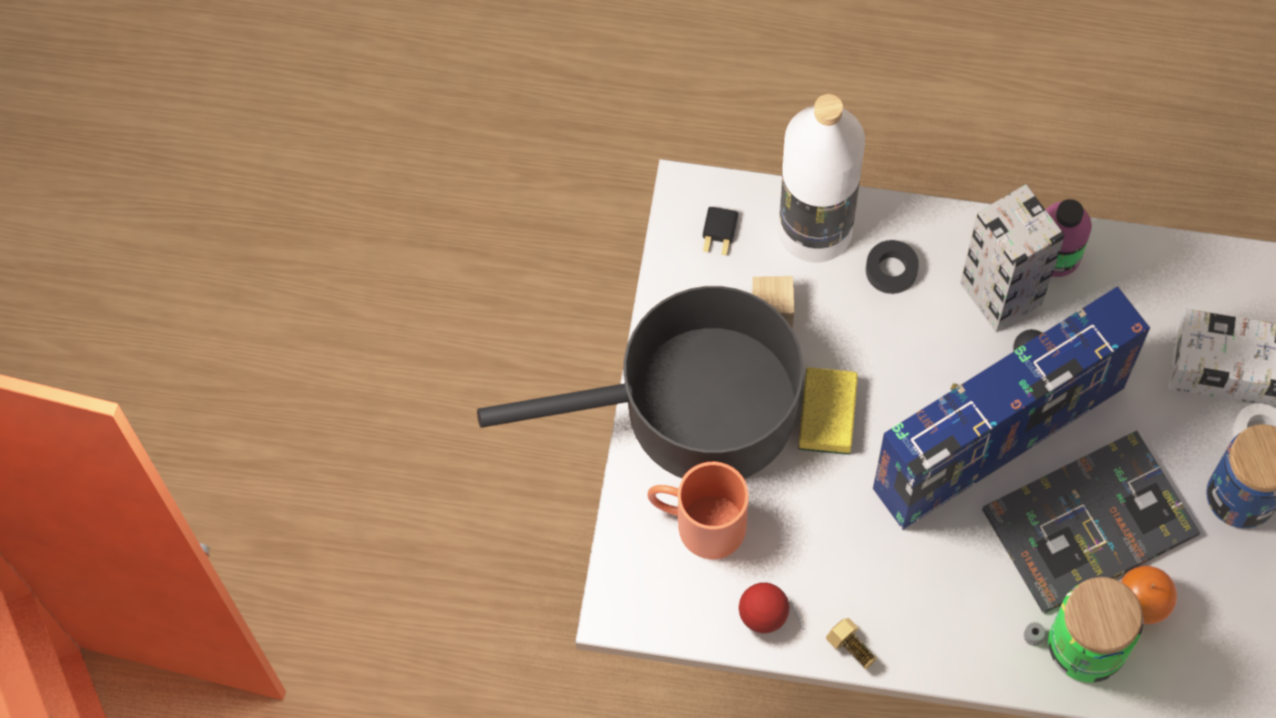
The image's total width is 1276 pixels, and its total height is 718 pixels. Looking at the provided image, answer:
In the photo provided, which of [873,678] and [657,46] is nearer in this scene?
[873,678]

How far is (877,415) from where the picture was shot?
9.592 feet

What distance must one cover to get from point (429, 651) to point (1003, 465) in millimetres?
1124

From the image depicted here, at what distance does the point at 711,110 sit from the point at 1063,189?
564 mm

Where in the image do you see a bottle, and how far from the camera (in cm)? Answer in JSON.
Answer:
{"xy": [820, 180], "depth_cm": 279.3}

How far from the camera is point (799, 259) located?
9.836 feet

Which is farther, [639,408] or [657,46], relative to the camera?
[657,46]

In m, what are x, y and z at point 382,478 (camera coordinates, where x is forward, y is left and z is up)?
(3.804, 0.382, -0.179)

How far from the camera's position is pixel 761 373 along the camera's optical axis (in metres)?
2.94

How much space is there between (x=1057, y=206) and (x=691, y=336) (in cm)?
44.6

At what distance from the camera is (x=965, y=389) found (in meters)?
2.74

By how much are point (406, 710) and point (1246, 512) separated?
1.37 metres

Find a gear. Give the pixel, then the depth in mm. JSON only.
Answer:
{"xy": [1035, 630], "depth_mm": 2814}

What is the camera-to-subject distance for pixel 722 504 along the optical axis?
2883 mm

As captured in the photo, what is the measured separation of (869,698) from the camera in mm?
3665

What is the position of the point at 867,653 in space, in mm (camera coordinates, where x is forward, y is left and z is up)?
(2795, -251, -323)

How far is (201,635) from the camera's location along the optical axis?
11.241ft

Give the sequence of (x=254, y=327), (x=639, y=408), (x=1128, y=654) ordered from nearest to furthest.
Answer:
(x=1128, y=654)
(x=639, y=408)
(x=254, y=327)

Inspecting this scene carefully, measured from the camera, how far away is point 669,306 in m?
2.88
